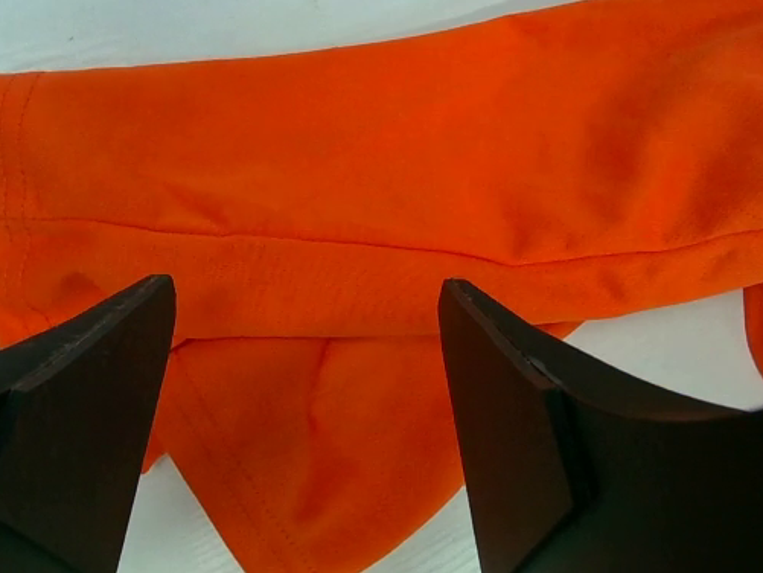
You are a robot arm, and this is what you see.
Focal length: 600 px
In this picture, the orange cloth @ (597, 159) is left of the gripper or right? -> right
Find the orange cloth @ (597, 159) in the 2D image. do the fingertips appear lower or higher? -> lower
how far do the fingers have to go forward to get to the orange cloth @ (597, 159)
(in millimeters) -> 80 mm
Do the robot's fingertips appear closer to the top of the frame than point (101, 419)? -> yes
